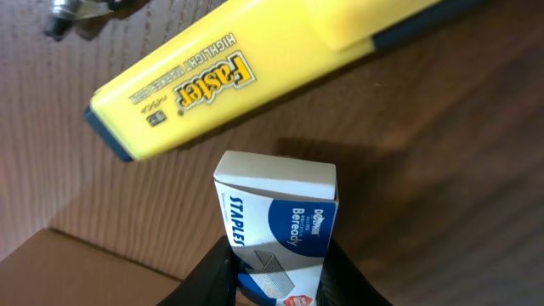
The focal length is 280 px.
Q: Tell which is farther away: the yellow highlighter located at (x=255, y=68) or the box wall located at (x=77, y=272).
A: the box wall
